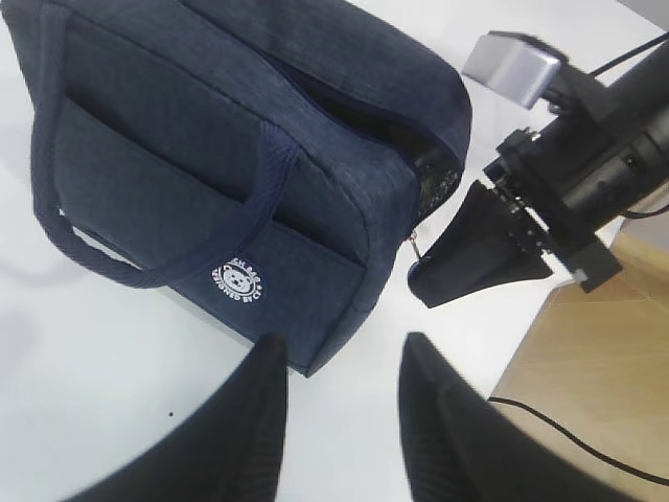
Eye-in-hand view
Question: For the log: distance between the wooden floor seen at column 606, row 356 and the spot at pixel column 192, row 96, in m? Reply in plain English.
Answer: A straight line from the wooden floor seen at column 606, row 356 to the spot at pixel column 192, row 96 would be 0.370 m long.

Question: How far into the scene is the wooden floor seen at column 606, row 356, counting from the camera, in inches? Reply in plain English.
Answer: The depth of the wooden floor seen at column 606, row 356 is 15.9 in.

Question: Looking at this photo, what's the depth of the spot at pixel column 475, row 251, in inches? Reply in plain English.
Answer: In this image, the depth of the spot at pixel column 475, row 251 is roughly 9.4 in.

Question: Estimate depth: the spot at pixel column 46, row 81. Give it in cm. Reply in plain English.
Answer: The z-distance from the camera to the spot at pixel column 46, row 81 is 20.6 cm.

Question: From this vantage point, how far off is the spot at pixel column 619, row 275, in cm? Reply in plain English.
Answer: From the viewpoint of this photo, the spot at pixel column 619, row 275 is 44.3 cm away.

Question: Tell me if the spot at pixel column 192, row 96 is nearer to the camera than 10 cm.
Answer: no

